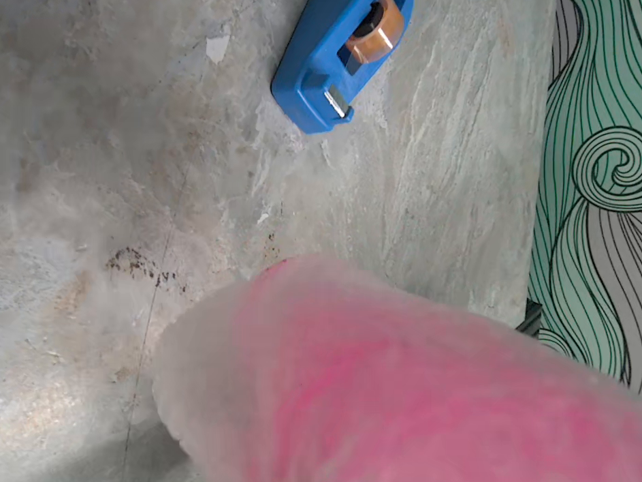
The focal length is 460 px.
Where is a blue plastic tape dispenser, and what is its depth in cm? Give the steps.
Position in the image: (355, 19)
Edges: (302, 13), (383, 63)
Apparent size = sqrt((383 - 302)^2 + (63 - 13)^2) = 95 px
Physical size: about 6.5 cm
Distance from the camera = focal length * physical size / apparent size = 460 * 6.5 / 95 = 31.5 cm
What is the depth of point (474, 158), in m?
0.538
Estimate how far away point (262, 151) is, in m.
0.327
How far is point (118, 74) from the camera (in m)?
0.252
